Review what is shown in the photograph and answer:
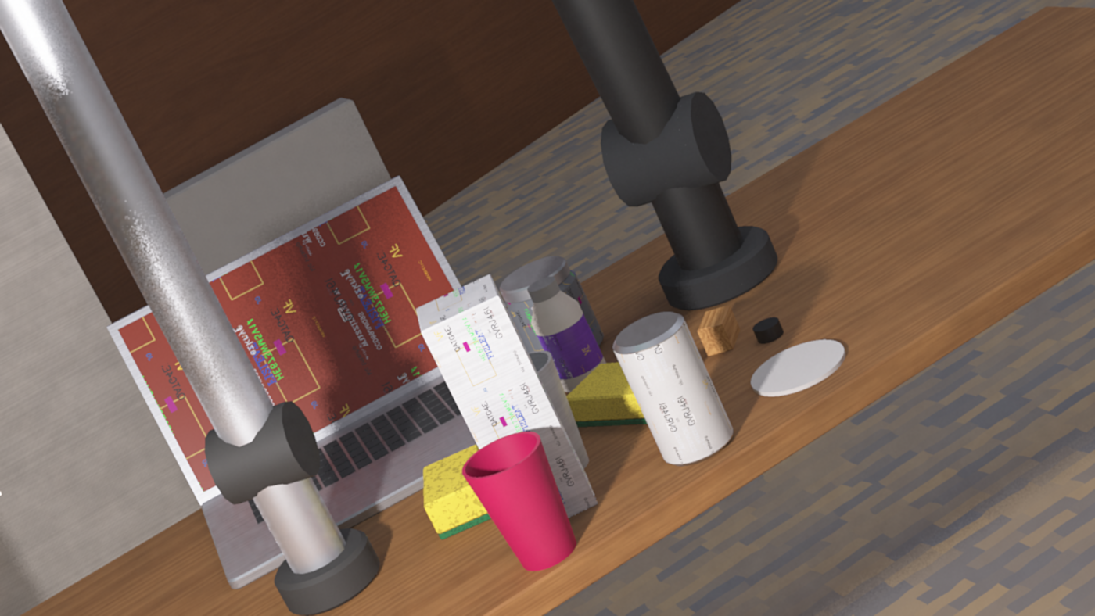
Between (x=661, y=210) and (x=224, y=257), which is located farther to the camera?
(x=224, y=257)

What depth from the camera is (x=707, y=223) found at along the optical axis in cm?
197.9

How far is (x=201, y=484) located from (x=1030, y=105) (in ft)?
3.244

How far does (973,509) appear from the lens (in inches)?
103.70

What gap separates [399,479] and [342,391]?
0.760 ft

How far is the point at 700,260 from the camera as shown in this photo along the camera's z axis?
1.993 metres

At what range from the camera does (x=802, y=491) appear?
9.464ft

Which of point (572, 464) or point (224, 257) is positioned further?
point (224, 257)

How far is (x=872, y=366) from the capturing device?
1.704 m

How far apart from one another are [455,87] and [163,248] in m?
3.604

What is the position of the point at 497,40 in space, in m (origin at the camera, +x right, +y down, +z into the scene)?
(-0.135, -0.728, 5.273)

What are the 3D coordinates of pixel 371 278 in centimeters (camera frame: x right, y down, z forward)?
(-19.2, -3.2, 212.6)

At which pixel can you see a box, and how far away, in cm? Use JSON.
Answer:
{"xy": [499, 381], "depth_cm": 164.2}

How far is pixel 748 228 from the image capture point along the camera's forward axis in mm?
2045

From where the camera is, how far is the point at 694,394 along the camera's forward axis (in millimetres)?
1655

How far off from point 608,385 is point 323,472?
34.7 cm

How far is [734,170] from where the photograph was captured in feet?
14.394

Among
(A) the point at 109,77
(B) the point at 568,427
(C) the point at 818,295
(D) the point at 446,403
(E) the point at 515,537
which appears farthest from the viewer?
(A) the point at 109,77

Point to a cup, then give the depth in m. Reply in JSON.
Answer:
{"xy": [522, 499], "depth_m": 1.589}
